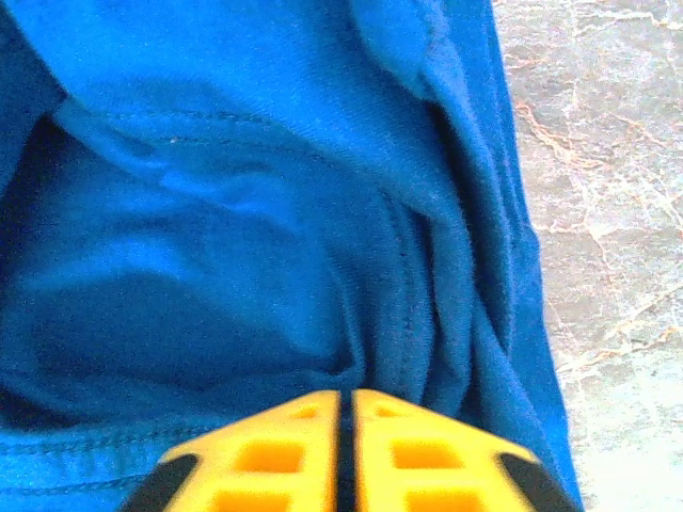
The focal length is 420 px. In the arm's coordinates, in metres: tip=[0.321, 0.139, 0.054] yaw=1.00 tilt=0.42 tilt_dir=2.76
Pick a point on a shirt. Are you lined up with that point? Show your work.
Shirt: pixel (486, 224)
Going straight down, the gripper lands at: (351, 391)
Offset right in the picture ≈ 0.027 m
Offset up in the picture ≈ 0.041 m
Picture right, in the arm's axes = (cos(yaw), sin(yaw)) = (cos(1.00), sin(1.00)) = (0.540, 0.841)
Picture up, in the arm's axes = (-sin(yaw), cos(yaw)) = (-0.841, 0.540)
Move = offset right × picture right + offset up × picture up = 0.027 × (0.540, 0.841) + 0.041 × (-0.841, 0.540) = (-0.020, 0.045) m
Goal = tip + move = (0.321, 0.139) + (-0.020, 0.045) = (0.301, 0.184) m
Length of the move = √((-0.020)² + 0.045²) = 0.049 m
Lined up (within 0.02 m)? 0.049 ≥ 0.02, so no
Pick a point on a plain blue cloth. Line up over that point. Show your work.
Plain blue cloth: pixel (215, 212)
Going straight down, the gripper lands at: (351, 391)
Offset right in the picture ≈ -0.039 m
Offset up in the picture ≈ 0.045 m
Picture right, in the arm's axes = (cos(yaw), sin(yaw)) = (cos(1.00), sin(1.00)) = (0.540, 0.841)
Picture up, in the arm's axes = (-sin(yaw), cos(yaw)) = (-0.841, 0.540)
Move = offset right × picture right + offset up × picture up = -0.039 × (0.540, 0.841) + 0.045 × (-0.841, 0.540) = (-0.059, -0.008) m
Goal = tip + move = (0.321, 0.139) + (-0.059, -0.008) = (0.262, 0.131) m
Length of the move = √((-0.059)² + (-0.008)²) = 0.060 m
Lined up before the move (within 0.02 m)? 0.060 ≥ 0.02, so no
